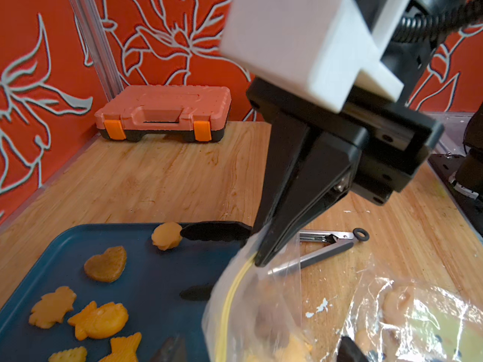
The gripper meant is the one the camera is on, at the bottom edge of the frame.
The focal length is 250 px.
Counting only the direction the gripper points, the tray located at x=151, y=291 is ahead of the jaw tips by seventeen centimetres.
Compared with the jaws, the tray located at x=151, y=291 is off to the left.
